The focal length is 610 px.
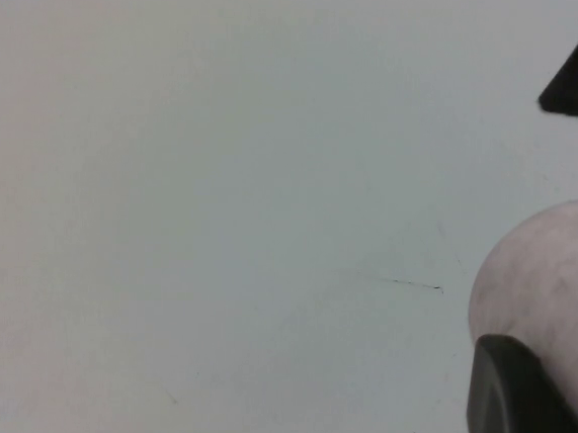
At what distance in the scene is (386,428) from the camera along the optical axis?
0.34m

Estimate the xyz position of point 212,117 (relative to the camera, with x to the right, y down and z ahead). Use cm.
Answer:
(-4.7, -6.1, 38.1)

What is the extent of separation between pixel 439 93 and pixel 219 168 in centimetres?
14.7

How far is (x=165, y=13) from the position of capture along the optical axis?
39.6 cm

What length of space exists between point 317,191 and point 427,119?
8.4 centimetres

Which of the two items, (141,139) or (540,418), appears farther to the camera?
(141,139)

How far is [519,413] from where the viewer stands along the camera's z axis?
0.266 feet

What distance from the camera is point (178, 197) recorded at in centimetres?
37.0

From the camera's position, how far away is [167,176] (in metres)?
0.37

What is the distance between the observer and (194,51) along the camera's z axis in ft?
1.28

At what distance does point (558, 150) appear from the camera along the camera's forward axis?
387mm

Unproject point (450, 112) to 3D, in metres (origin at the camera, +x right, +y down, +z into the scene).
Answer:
(0.101, -0.065, 0.388)

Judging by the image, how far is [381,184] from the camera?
0.38 metres

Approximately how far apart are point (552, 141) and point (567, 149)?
0.42 inches

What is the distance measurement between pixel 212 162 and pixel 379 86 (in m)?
0.12

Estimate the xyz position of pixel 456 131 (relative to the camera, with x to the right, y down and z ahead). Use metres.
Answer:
(0.104, -0.053, 0.385)

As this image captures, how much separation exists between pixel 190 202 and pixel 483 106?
0.630ft

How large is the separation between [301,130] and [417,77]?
3.24 inches

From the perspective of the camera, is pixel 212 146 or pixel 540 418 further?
pixel 212 146

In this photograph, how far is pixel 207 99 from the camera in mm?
384
